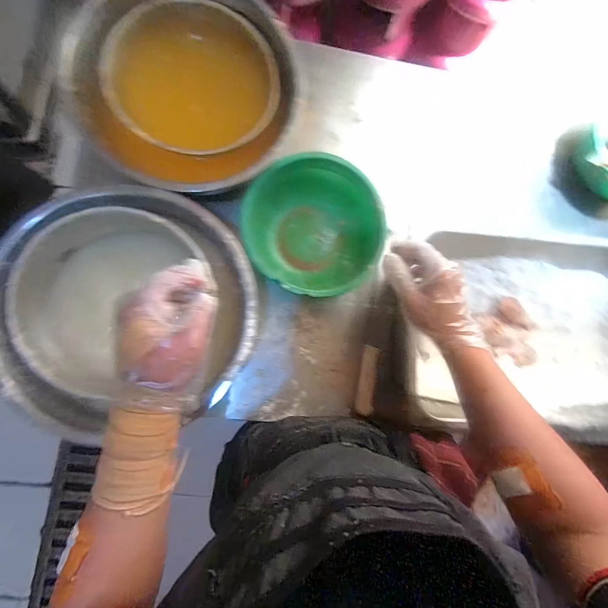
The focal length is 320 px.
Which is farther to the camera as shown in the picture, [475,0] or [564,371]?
[475,0]

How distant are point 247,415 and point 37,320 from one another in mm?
367

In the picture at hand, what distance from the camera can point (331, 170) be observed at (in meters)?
0.586

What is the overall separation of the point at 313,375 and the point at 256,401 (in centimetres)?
12.1

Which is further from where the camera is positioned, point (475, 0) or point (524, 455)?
point (475, 0)

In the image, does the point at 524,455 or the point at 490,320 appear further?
the point at 490,320

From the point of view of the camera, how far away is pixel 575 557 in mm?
282

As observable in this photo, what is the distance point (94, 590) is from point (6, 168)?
154.7 centimetres

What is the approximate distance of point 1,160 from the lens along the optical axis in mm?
1205

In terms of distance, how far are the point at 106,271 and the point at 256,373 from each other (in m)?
0.327

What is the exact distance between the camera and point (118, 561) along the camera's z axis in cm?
30.4

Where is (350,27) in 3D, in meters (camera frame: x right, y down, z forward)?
(0.165, -0.981, 1.117)

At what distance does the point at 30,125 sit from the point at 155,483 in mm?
1579

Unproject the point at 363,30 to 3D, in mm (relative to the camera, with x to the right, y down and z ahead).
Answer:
(214, -981, 1131)

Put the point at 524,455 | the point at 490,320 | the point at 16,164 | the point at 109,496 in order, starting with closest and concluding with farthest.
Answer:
the point at 109,496, the point at 524,455, the point at 490,320, the point at 16,164

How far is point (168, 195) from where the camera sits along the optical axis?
478 millimetres

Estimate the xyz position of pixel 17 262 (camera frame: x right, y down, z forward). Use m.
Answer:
(-0.408, -0.060, 0.450)

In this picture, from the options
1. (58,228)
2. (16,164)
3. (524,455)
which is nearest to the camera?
(524,455)

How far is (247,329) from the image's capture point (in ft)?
1.574

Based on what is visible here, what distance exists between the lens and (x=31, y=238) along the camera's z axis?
45.8 cm

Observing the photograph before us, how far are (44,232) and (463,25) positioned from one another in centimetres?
157.3

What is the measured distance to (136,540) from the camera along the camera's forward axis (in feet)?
1.052

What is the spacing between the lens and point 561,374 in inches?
26.71
